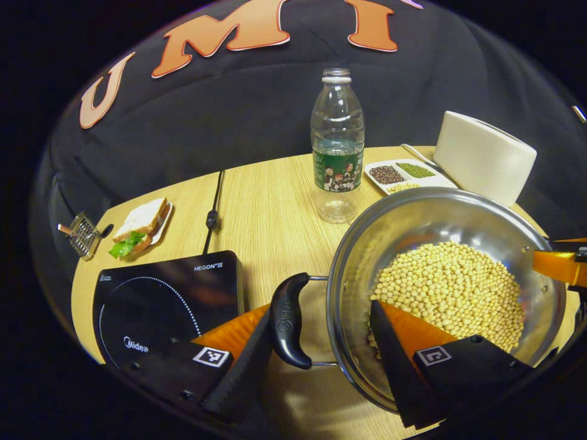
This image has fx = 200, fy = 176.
At what distance from the camera does point 359,252 appear? Answer: About 0.161 m.
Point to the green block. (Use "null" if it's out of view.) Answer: null
Of the counter at 272,201 and point 182,326, which has the smaller depth? (Use "null" if it's out of view.) Answer: Point 182,326.
